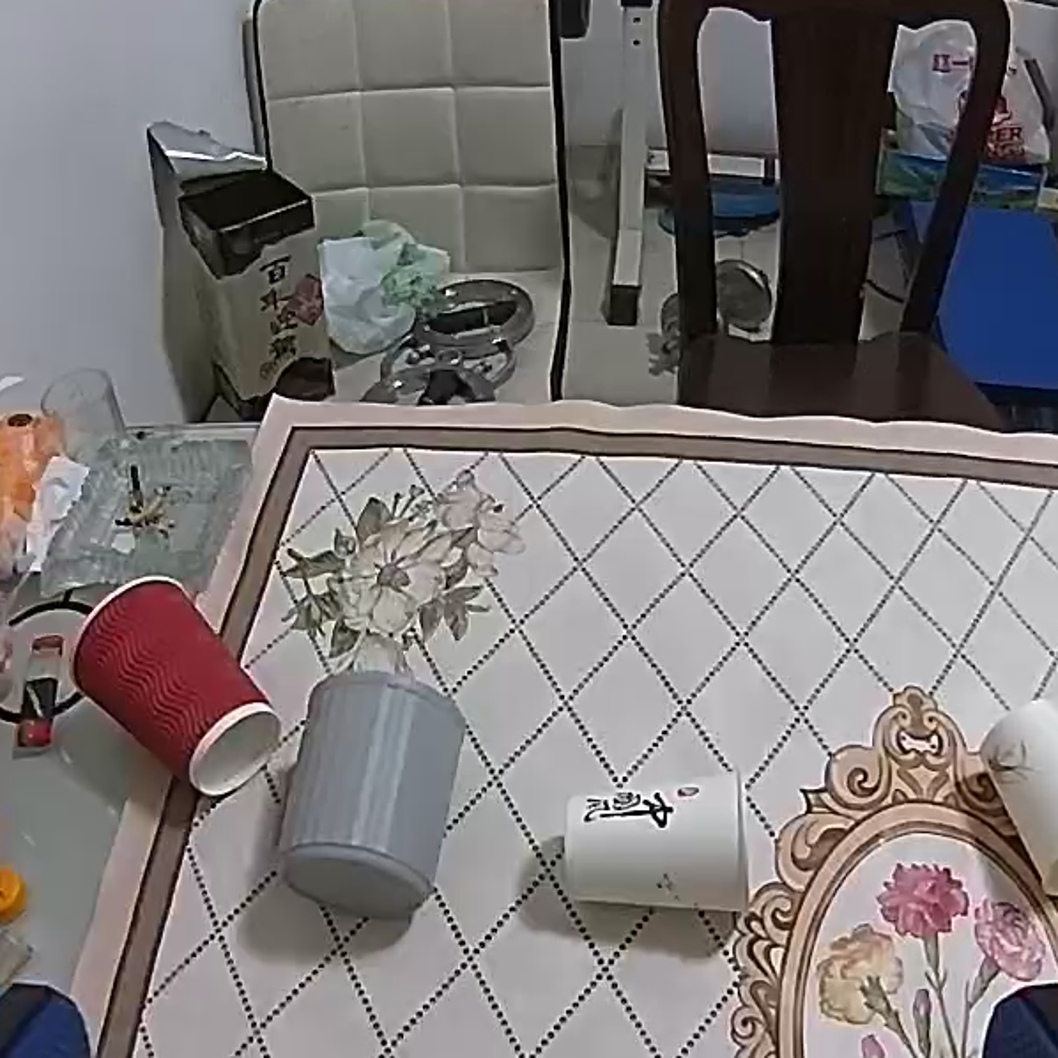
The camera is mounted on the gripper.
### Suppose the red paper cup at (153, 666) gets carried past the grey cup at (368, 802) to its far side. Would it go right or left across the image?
Right.

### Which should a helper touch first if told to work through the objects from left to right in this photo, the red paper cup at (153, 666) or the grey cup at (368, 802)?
The red paper cup.

